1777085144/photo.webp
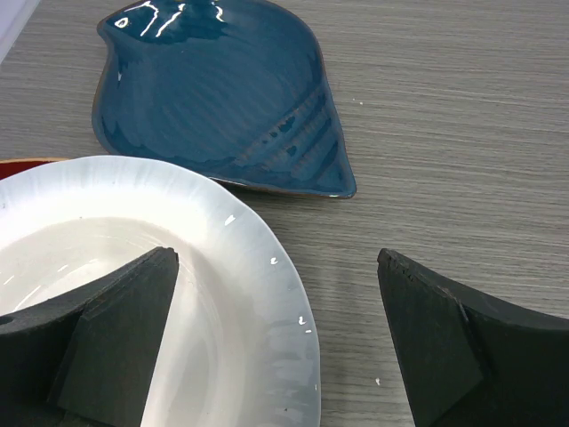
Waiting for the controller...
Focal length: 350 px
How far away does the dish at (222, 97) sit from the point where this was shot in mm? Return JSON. {"answer_mm": 246}
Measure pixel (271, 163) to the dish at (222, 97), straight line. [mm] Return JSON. {"answer_mm": 70}
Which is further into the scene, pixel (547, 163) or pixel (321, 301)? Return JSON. {"answer": "pixel (547, 163)"}
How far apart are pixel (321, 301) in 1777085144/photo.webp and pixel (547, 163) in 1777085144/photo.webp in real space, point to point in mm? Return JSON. {"answer_mm": 187}
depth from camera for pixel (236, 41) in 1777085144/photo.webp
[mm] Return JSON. {"answer_mm": 260}
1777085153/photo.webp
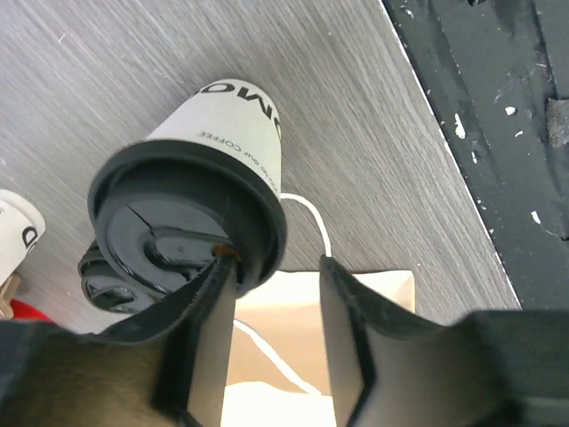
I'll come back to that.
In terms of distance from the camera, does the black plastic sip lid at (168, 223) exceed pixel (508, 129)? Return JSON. {"answer": false}
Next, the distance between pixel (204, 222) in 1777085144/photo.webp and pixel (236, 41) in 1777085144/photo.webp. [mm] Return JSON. {"answer_mm": 157}
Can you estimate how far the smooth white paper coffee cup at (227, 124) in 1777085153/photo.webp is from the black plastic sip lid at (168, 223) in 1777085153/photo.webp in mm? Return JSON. {"answer_mm": 52}
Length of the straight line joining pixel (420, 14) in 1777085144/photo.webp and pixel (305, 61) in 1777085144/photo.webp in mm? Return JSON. {"answer_mm": 141}
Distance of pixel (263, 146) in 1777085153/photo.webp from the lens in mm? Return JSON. {"answer_mm": 164}
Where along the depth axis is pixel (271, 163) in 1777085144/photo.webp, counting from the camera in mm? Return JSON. {"answer_mm": 216}
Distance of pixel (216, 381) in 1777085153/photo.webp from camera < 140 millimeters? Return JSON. {"answer": true}
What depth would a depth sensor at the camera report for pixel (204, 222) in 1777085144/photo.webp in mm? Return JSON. {"answer_mm": 176}
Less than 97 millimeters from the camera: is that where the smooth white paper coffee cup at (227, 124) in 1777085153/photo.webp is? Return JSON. {"answer": false}
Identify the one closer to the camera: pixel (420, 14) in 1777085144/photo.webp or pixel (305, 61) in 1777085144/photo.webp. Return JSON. {"answer": "pixel (305, 61) in 1777085144/photo.webp"}
